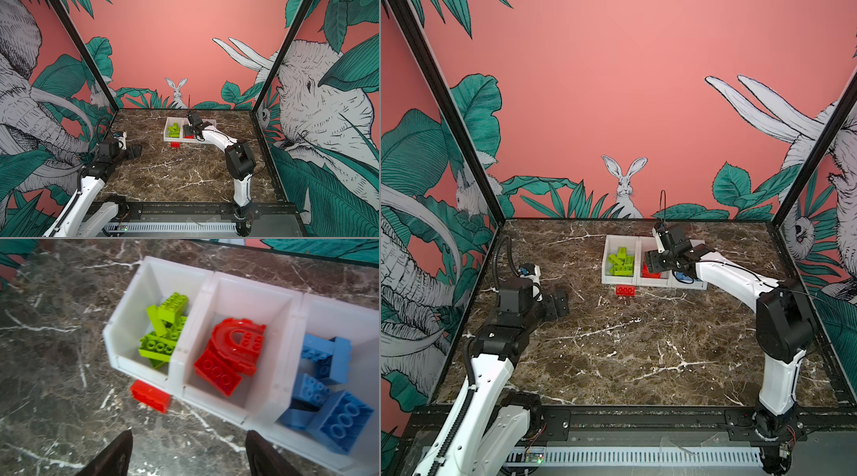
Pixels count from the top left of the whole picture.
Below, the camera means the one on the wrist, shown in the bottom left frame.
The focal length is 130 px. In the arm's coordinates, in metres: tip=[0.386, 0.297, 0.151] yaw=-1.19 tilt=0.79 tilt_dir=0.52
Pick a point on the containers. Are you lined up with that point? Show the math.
Containers: pixel (144, 373)
Going straight down, the gripper lands at: (198, 420)
Offset right in the image ~ -0.082 m
Offset up in the image ~ 0.068 m
Image right, in the arm's axes = (cos(yaw), sin(yaw)) = (cos(-1.19), sin(-1.19)) = (0.372, -0.928)
Image up, in the arm's axes = (-sin(yaw), cos(yaw)) = (0.928, 0.372)
Move = offset right * image right + offset up * image up = -0.082 * (0.372, -0.928) + 0.068 * (0.928, 0.372) = (0.033, 0.101) m
New position = tip + move = (0.386, 0.297) + (0.033, 0.101) = (0.419, 0.398) m
Length of the move = sqrt(0.033**2 + 0.101**2) = 0.106 m
Lined up (within 0.02 m)? 0.106 >= 0.02, so no
